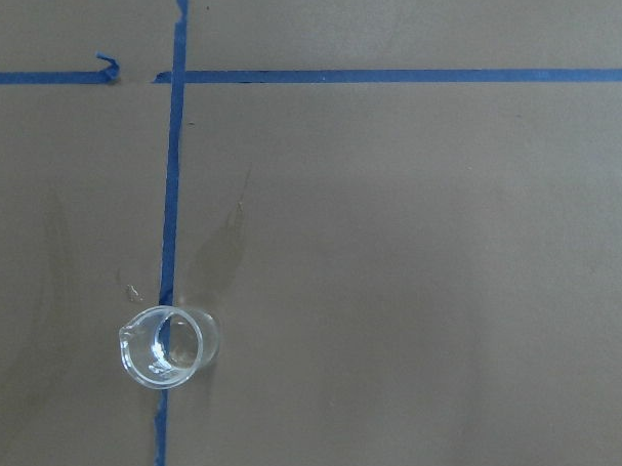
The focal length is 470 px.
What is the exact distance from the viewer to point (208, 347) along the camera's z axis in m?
0.345

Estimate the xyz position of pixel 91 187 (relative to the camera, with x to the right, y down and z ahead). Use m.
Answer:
(-0.167, -0.034, 0.363)

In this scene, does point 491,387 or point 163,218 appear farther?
point 163,218

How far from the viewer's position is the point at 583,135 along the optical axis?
35.3cm

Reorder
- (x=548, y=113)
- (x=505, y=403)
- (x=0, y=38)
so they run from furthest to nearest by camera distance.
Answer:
1. (x=0, y=38)
2. (x=548, y=113)
3. (x=505, y=403)

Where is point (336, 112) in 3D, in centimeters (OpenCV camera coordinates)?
(2.0, -9.3, 36.3)

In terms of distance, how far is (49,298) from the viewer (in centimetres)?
35.4

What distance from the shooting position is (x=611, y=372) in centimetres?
33.2

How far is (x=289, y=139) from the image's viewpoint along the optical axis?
0.361 meters

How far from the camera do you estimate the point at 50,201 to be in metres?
0.363

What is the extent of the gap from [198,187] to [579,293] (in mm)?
291

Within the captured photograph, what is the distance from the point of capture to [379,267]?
0.347 meters

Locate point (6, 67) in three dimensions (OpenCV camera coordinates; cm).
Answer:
(-24.1, -13.1, 37.7)

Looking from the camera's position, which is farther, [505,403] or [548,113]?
[548,113]

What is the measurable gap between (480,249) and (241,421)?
213 millimetres

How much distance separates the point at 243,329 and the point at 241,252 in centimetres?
5.6

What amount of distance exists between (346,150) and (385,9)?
4.63 inches

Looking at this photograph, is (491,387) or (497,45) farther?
(497,45)

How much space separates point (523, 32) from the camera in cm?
36.5

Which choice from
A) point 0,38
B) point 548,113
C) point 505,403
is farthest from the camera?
point 0,38

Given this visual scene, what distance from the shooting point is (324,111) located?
36.3 centimetres

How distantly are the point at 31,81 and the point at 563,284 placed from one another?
43.4cm

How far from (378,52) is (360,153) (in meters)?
0.081
